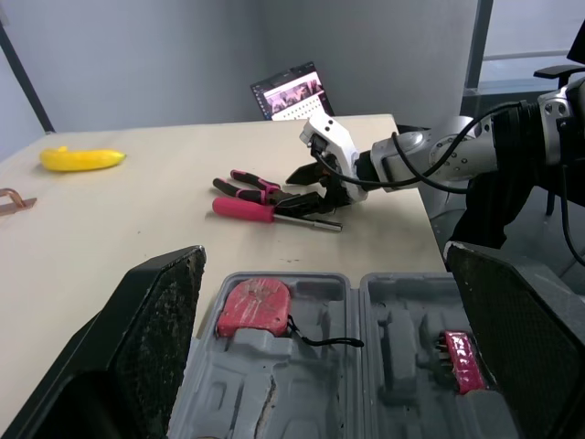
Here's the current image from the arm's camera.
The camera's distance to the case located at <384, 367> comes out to 25.4 cm.
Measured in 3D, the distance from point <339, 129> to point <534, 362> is 36.1 cm.
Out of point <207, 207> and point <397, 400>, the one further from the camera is point <207, 207>.
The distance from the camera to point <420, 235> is 39.2 cm.
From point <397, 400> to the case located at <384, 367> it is 2.3 cm.
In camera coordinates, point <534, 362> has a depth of 6.6 cm.
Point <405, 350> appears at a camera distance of 26.3 cm.
